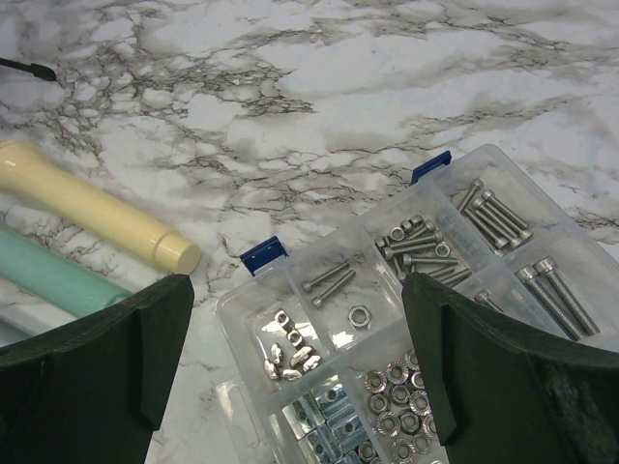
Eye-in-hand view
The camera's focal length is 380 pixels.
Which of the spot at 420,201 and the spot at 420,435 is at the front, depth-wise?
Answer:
The spot at 420,435.
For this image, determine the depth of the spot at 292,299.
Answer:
25.2 centimetres.
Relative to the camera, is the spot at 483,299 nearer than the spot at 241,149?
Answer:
Yes.
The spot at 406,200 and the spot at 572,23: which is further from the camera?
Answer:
The spot at 572,23.
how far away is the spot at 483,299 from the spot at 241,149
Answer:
22.0 centimetres.
